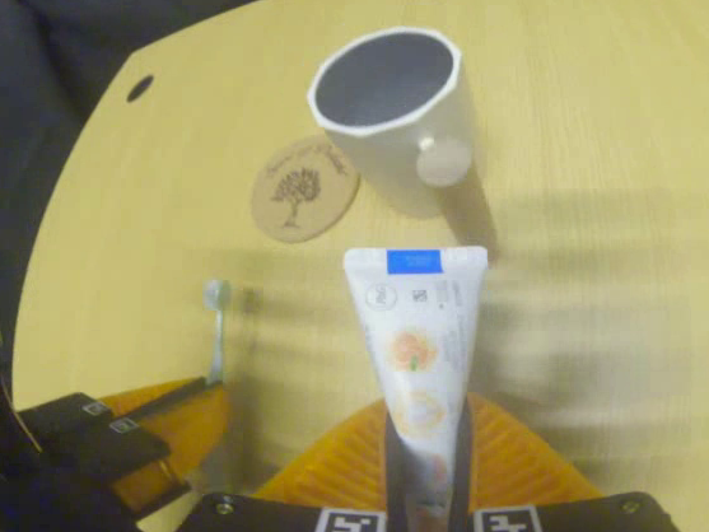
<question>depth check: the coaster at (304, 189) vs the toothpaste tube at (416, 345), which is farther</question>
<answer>the coaster</answer>
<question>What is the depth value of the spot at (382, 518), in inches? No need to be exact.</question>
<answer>3 inches</answer>
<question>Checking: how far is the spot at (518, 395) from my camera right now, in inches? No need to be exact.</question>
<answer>8 inches</answer>
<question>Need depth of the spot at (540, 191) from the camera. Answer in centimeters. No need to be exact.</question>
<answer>24 centimeters</answer>
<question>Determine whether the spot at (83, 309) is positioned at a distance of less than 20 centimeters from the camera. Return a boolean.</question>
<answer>false</answer>
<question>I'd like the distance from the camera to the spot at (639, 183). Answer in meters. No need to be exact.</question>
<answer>0.21 meters</answer>
